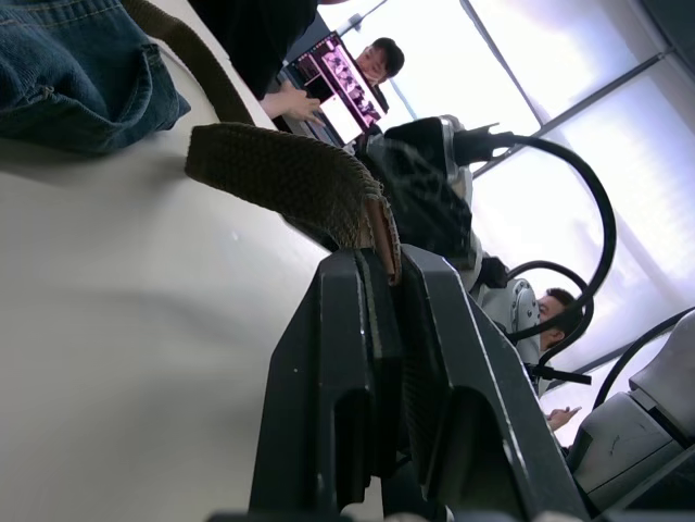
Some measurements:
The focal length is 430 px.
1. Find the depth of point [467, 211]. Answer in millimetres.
223 mm
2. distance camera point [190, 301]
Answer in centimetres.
23.2 cm
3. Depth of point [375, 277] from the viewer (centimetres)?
7.5 cm
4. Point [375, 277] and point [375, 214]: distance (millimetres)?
20 mm
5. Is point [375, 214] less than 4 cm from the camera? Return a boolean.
False
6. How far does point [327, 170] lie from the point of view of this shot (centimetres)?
12.1 cm
